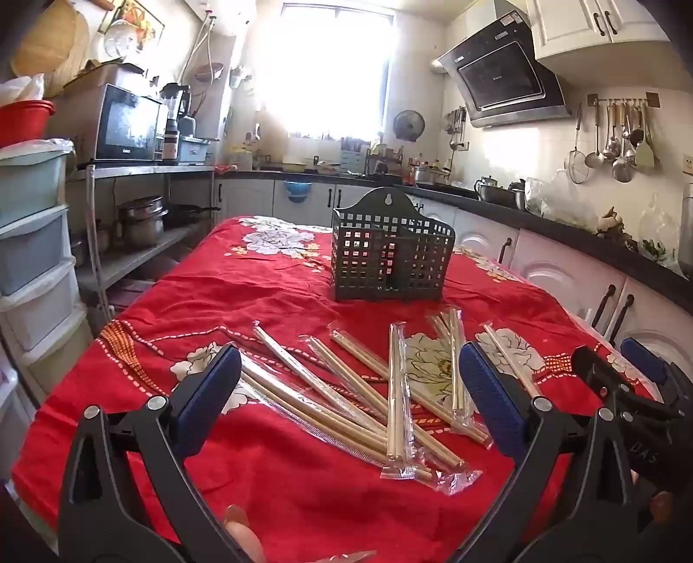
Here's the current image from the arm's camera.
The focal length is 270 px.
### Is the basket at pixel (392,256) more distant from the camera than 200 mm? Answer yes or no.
Yes.

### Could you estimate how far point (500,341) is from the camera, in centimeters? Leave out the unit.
30.7

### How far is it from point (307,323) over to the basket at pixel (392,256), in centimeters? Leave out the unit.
16.0

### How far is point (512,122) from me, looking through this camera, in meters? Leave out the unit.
1.181

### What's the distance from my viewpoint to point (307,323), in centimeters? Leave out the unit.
31.1

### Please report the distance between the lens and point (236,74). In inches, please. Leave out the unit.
62.6

